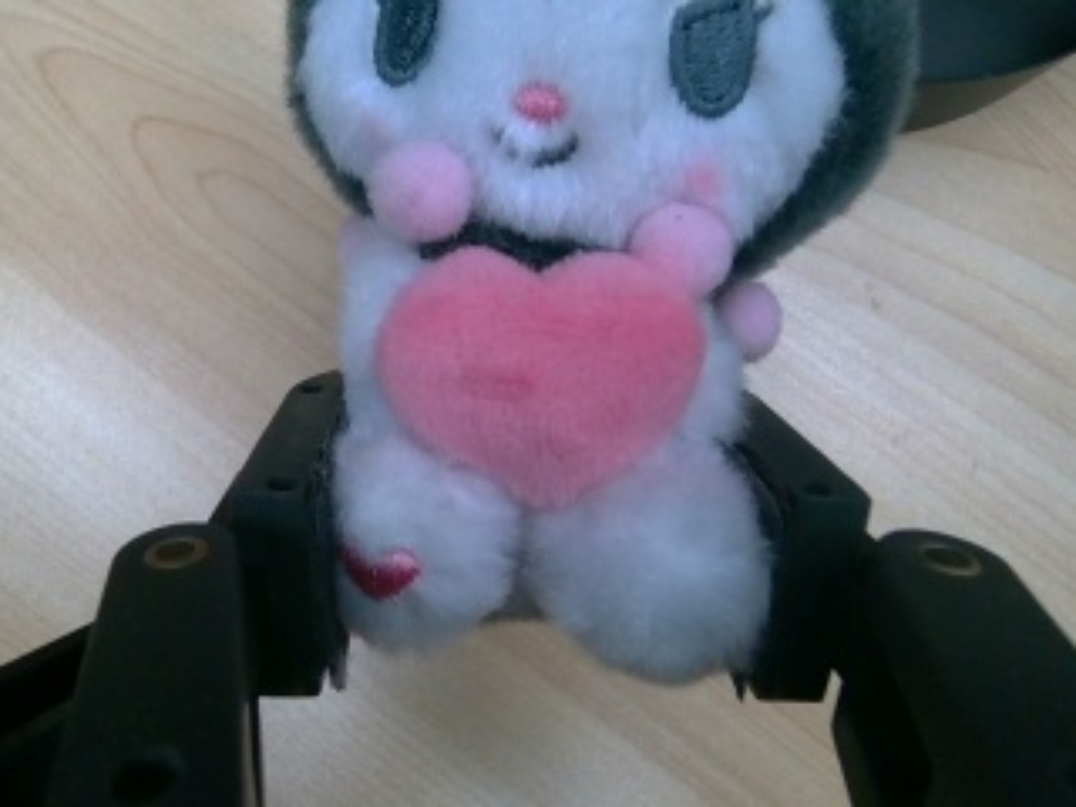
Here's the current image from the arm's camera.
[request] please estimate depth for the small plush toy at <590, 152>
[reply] ~6.8 cm
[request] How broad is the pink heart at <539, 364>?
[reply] ~2.8 cm
